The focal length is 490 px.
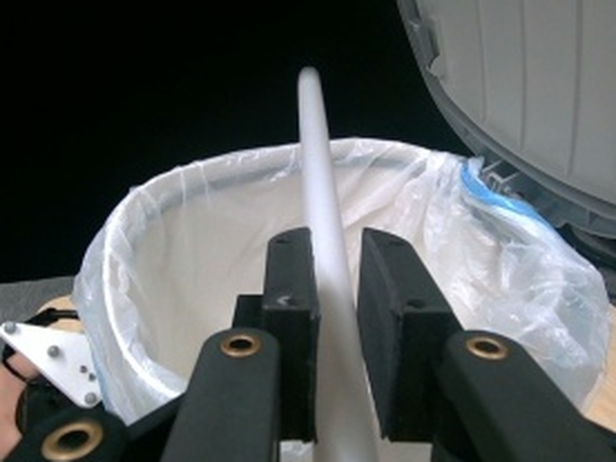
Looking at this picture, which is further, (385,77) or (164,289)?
(385,77)

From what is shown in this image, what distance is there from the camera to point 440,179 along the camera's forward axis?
0.951ft

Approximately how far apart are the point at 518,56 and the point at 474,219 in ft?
0.27

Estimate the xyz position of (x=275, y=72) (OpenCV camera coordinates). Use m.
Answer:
(-0.073, -0.352, 1.075)

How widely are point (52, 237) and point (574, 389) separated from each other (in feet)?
4.21

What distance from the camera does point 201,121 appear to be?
111.0 centimetres

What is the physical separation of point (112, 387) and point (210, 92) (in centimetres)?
97.1

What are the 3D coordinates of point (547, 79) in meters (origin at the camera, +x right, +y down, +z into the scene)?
(0.100, -0.063, 0.206)

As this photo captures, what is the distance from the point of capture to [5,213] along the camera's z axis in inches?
45.38

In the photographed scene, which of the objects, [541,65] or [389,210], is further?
[389,210]

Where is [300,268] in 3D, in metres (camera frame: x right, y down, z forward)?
(-0.002, 0.007, 0.086)

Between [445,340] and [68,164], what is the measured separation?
1202 millimetres

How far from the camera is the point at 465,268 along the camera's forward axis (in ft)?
0.87

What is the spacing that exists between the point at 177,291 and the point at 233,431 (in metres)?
0.26

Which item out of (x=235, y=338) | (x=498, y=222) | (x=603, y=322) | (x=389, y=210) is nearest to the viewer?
(x=235, y=338)

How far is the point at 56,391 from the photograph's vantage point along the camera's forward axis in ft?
1.02

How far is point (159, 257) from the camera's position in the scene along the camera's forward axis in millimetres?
279

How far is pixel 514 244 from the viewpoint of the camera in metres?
0.24

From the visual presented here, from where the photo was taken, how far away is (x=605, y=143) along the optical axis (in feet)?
0.61

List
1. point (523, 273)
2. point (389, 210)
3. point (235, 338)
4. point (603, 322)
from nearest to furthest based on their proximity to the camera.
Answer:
point (235, 338) < point (603, 322) < point (523, 273) < point (389, 210)

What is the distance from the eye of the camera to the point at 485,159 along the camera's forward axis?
0.906 ft

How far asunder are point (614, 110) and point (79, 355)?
0.30 metres

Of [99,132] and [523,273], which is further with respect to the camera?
[99,132]
